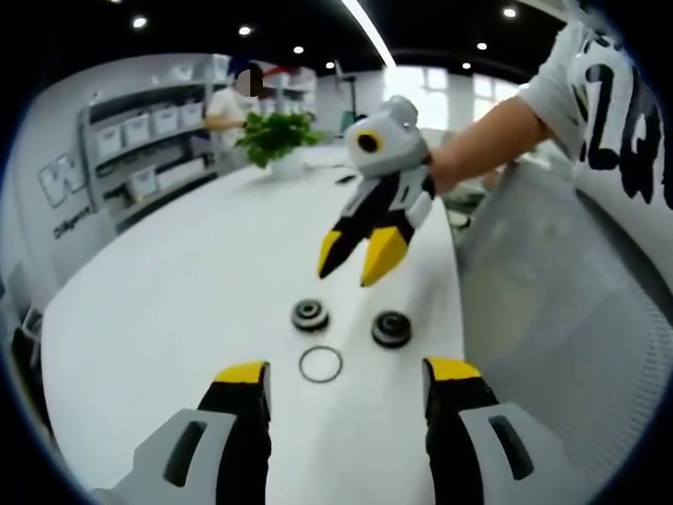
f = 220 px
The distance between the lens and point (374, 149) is 8.1 inches.
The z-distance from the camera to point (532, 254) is 7.6 inches.
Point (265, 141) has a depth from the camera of 29.0 inches.
